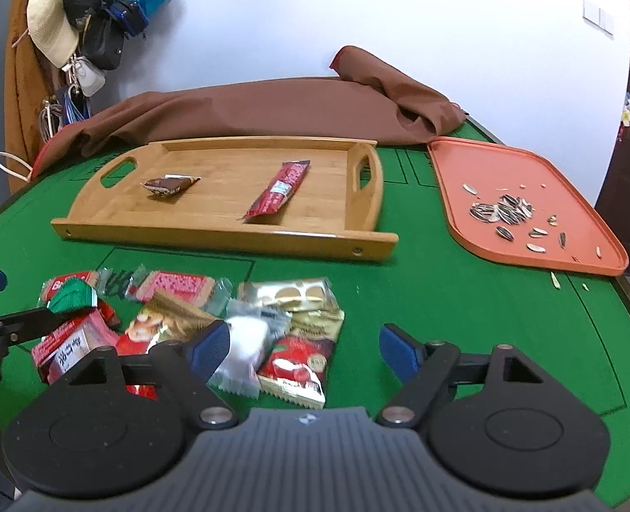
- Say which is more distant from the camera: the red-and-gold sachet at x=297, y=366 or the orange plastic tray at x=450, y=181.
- The orange plastic tray
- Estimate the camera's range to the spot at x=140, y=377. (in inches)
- 3.2 in
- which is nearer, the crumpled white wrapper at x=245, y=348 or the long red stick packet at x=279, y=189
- The crumpled white wrapper
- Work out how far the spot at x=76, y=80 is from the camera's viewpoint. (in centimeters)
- 58.9 cm
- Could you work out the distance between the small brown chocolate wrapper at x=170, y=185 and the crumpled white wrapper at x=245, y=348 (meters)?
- 0.234 m
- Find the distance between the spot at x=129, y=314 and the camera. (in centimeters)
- 21.1 cm
